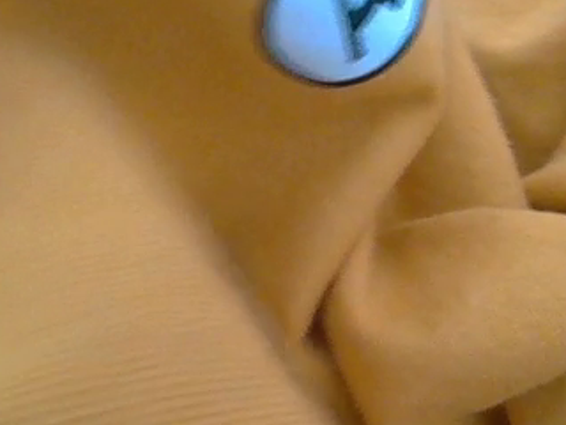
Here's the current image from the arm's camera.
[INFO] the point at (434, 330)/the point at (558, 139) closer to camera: The point at (434, 330)
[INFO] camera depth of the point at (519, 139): 128 mm
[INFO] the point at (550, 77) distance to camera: 128 mm
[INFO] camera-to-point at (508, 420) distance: 101 mm
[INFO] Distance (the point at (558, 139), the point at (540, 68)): 13 mm
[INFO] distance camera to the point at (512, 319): 87 mm
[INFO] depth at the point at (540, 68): 128 mm
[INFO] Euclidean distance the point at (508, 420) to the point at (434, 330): 24 mm
